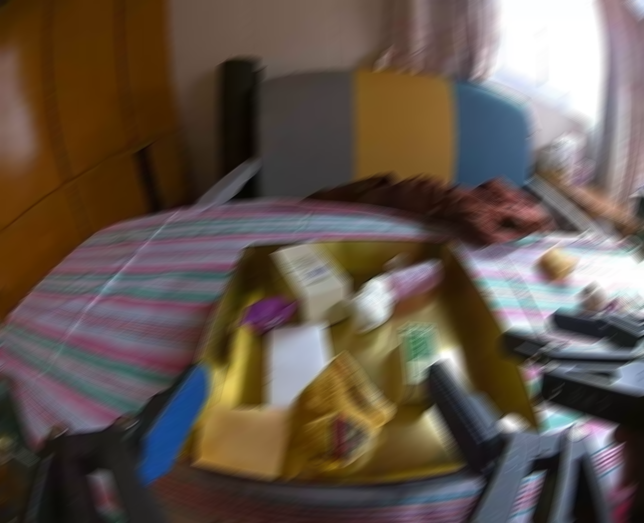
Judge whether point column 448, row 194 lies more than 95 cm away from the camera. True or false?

false

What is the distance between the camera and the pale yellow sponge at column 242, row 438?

16.1 cm

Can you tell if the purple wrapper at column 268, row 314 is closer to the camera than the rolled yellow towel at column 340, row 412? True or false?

false

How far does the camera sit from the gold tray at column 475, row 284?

27.6 cm

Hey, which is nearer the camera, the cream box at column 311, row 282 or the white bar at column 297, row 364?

the white bar

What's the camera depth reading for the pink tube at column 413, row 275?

31.5 cm

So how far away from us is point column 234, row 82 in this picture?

95.6 cm

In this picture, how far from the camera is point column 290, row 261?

31.8 cm

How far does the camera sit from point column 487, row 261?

39.8 cm

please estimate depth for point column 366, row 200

61.5 cm

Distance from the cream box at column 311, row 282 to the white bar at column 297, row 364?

8.7 cm

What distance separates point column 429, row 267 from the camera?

32.1 cm

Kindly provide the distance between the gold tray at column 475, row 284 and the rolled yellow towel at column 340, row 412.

21.0 cm

